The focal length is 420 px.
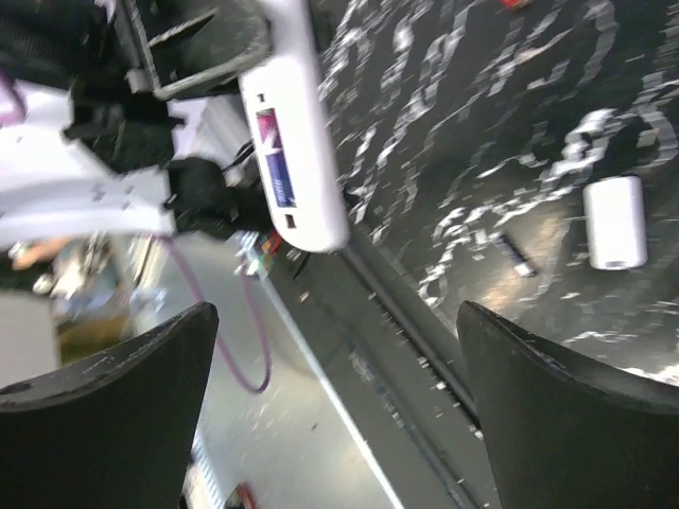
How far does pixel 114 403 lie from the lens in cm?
7.9

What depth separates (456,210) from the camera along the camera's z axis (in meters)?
0.366

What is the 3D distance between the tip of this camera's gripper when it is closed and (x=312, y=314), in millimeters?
355

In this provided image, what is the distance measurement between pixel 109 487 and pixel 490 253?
315 millimetres

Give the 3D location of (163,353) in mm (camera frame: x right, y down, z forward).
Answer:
(-44, 23, 101)

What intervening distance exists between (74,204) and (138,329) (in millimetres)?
646

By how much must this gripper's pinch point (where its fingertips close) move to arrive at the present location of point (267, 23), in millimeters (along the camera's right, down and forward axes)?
(-26, -106, 3)

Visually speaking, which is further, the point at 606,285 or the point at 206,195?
the point at 206,195

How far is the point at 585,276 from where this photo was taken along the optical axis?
0.290 m

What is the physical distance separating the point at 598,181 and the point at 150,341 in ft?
0.981

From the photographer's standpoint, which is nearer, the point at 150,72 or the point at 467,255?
the point at 150,72

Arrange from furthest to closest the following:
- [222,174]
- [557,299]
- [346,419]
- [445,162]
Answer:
[222,174] > [346,419] > [445,162] > [557,299]

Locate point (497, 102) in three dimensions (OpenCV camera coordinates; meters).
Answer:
(0.127, -0.130, 0.342)

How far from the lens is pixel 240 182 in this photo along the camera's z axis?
62.1cm

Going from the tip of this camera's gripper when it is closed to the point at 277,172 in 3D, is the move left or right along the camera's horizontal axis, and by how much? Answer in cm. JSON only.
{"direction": "left", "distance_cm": 2.9}

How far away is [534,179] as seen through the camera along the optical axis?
31.8 centimetres

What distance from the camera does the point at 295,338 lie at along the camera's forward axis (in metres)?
0.522

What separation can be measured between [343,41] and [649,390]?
0.499m

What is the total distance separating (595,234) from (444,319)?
14.2 cm

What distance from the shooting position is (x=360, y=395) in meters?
0.439

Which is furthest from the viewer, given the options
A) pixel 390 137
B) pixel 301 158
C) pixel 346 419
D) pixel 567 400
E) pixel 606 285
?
pixel 346 419

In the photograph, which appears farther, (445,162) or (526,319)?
(445,162)

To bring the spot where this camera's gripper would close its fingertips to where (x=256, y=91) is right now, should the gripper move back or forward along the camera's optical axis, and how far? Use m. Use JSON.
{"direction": "forward", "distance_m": 0.033}

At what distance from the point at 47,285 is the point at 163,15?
1.556 meters

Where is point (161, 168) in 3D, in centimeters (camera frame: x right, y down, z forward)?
(-19.4, -9.7, 44.2)

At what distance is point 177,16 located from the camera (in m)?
0.193

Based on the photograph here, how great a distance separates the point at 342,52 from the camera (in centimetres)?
48.3
